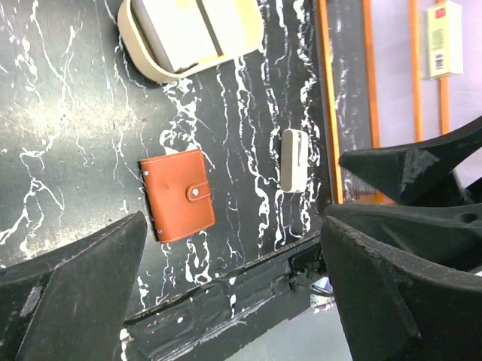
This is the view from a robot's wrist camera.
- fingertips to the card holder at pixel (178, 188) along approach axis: 146 mm
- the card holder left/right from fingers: left 70 mm
